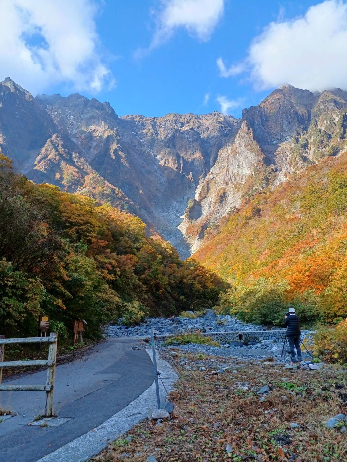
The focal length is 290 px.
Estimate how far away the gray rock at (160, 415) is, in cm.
420.3
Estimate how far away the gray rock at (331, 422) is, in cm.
370.5
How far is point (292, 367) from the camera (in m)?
7.48
